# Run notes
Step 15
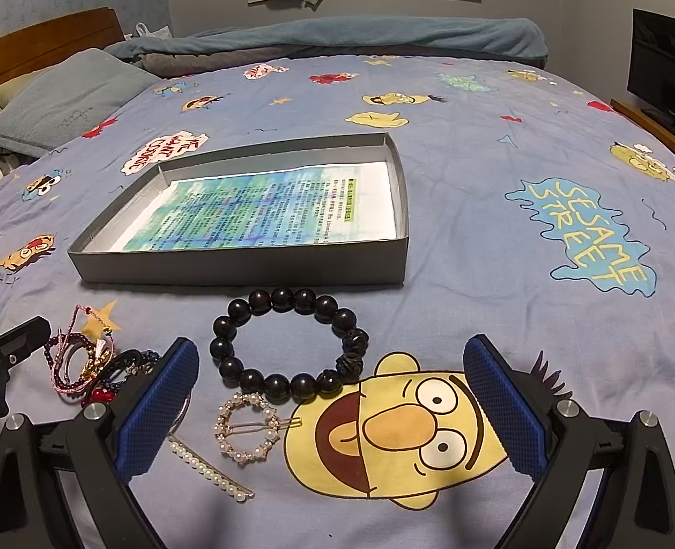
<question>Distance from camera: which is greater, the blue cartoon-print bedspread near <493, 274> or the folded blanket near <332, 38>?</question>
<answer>The folded blanket.</answer>
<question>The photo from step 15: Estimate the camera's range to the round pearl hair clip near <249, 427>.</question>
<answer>6.4 inches.</answer>
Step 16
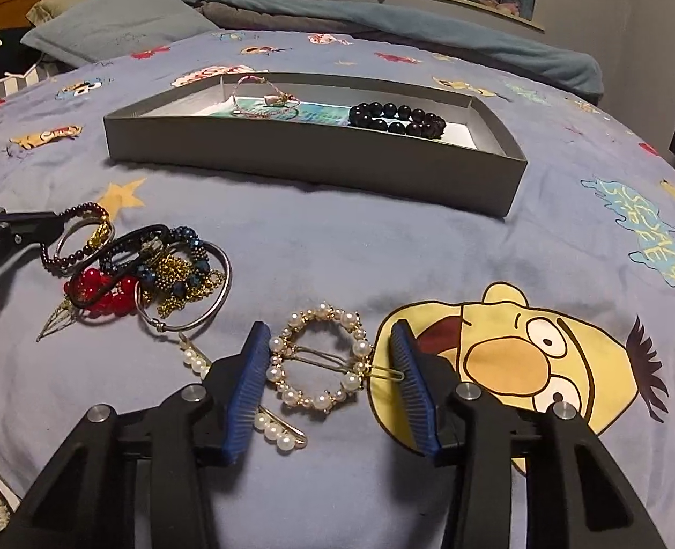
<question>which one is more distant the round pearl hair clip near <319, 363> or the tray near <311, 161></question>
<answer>The tray.</answer>
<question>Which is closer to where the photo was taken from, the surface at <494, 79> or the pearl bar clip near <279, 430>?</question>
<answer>The pearl bar clip near <279, 430>.</answer>
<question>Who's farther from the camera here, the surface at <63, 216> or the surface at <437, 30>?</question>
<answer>The surface at <437, 30>.</answer>
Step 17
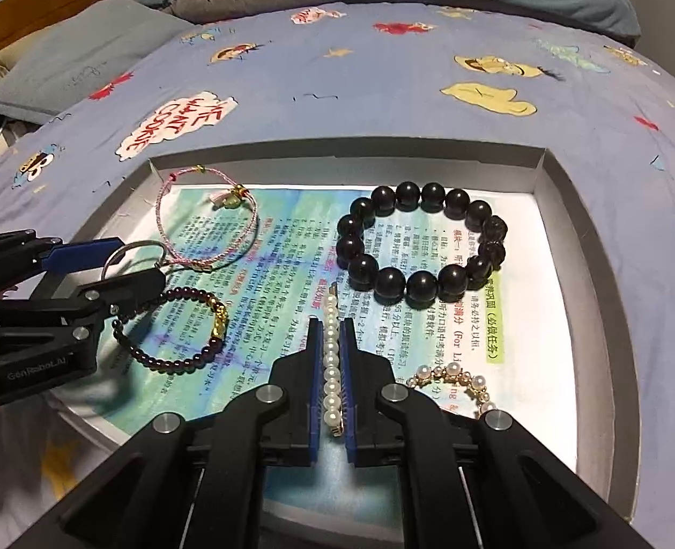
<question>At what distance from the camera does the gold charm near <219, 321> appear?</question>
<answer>6.0 inches.</answer>
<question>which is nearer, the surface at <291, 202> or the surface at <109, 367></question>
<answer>The surface at <109, 367>.</answer>
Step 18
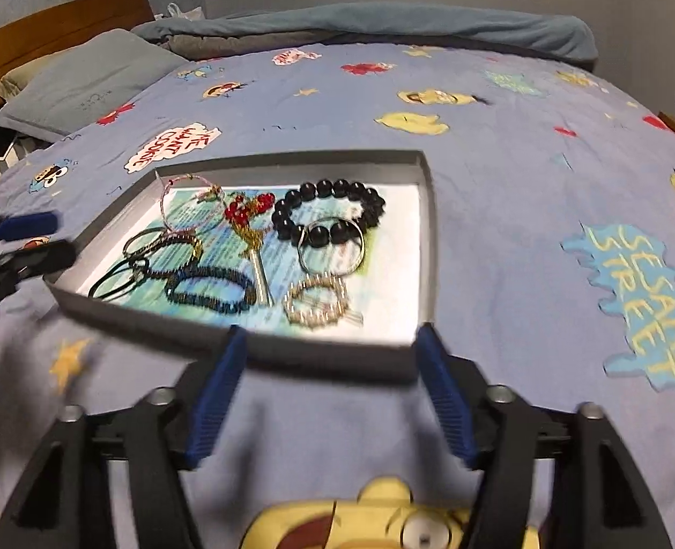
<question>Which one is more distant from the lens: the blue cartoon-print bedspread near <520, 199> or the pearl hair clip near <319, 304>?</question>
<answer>The blue cartoon-print bedspread.</answer>
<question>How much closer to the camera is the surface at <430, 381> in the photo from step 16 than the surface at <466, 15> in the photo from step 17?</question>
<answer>19.8 inches.</answer>
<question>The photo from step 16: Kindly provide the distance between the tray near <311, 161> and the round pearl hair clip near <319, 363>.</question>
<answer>4.4 inches.</answer>
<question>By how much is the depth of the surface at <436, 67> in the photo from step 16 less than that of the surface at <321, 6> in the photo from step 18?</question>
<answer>9.6 inches.</answer>
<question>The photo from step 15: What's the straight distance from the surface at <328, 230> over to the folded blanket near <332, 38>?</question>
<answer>42.5 inches.</answer>
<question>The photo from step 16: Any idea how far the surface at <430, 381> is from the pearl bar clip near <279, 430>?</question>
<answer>2.1 inches.</answer>
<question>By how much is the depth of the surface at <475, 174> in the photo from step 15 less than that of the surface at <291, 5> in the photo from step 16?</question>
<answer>25.0 inches.</answer>
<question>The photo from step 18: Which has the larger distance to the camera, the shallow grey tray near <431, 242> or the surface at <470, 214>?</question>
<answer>The surface at <470, 214>.</answer>
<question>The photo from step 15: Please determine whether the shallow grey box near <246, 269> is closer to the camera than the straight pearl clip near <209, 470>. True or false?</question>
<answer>False.</answer>
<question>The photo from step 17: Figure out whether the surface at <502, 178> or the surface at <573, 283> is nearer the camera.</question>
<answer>The surface at <573, 283>.</answer>
